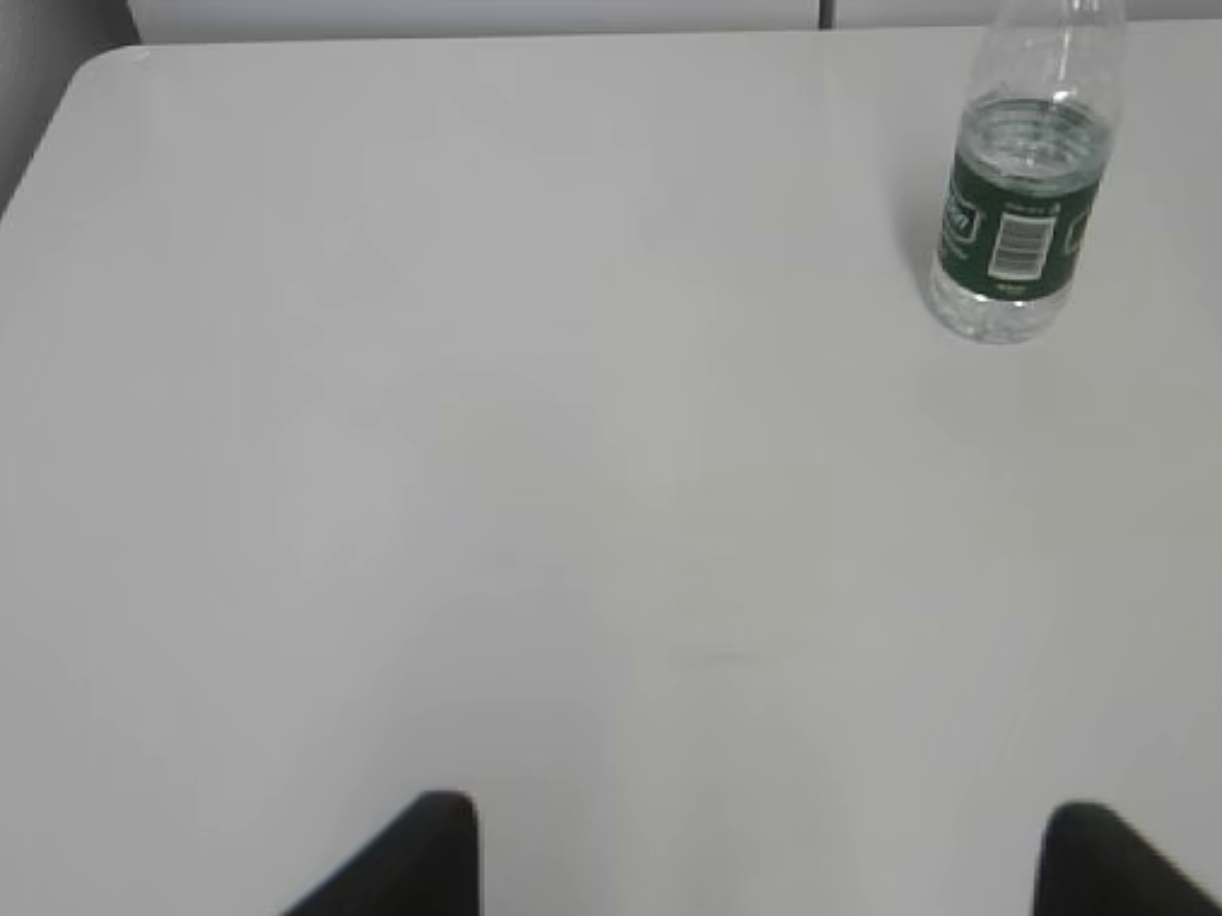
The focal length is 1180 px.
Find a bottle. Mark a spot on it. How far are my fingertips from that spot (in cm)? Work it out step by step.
Where the fingertips would meet: at (769, 851), depth ≈ 12.0 cm
Bottle: at (1044, 97), depth ≈ 43.6 cm
Ahead = object depth − fingertip depth = 43.6 − 12.0 = 31.6 cm
Right of the fingertips ≈ 10.6 cm
Down from the fingertips ≈ -19.3 cm
Total distance = √(ahead² + right² + down²) = √(31.6² + 10.6² + (-19.3)²) = 38.5 cm
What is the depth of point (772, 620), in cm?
41.4
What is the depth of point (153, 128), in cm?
61.1
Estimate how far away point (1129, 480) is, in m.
0.459
